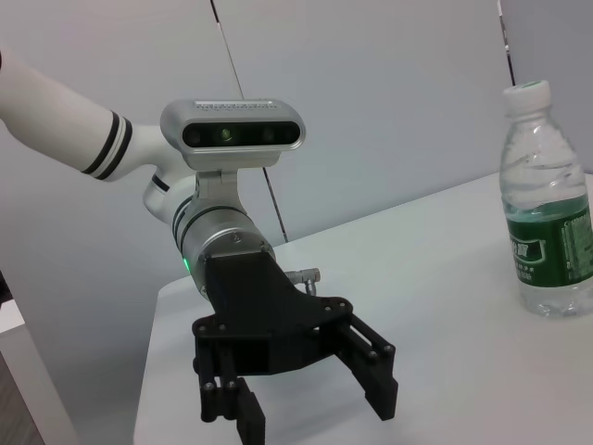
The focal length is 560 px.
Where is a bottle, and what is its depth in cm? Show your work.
Position in the image: (547, 214)
Endpoints: (528, 83), (562, 316)
Span in pixels = sqrt((562 - 528)^2 + (316 - 83)^2) = 235 px
Actual span ≈ 17.8 cm
Depth = focal length * actual span / span in pixels = 560 * 17.8 / 235 = 42.4 cm
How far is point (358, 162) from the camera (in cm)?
85.0
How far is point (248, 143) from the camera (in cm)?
36.9
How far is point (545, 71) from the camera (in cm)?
77.7
